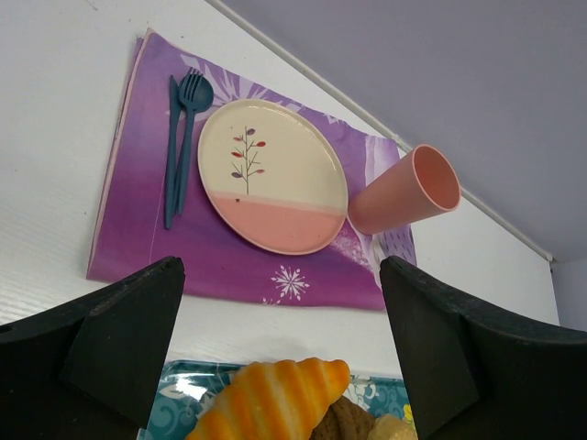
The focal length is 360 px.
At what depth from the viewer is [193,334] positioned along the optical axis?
0.33 metres

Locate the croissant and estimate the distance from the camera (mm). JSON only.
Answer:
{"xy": [275, 403], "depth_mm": 281}

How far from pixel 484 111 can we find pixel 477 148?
0.08 metres

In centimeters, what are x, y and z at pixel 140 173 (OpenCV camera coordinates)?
(-15.2, -5.0, 34.9)

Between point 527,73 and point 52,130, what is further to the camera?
point 527,73

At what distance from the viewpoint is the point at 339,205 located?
18.94 inches

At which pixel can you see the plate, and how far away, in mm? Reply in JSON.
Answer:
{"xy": [272, 173], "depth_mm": 440}

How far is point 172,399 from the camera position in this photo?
0.30 m

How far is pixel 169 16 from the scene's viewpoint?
449 millimetres

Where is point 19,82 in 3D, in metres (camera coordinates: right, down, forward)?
(-0.250, -0.129, 0.322)

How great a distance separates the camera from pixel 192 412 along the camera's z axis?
30.3 centimetres

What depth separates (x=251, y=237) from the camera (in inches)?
15.31

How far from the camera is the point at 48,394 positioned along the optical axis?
0.07 m

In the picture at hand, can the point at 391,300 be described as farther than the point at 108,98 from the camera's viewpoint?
No

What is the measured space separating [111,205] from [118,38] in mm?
207

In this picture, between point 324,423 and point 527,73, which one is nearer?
point 324,423

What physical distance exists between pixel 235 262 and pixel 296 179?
144mm

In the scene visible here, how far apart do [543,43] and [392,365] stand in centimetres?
47.8

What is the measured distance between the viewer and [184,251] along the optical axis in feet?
1.13
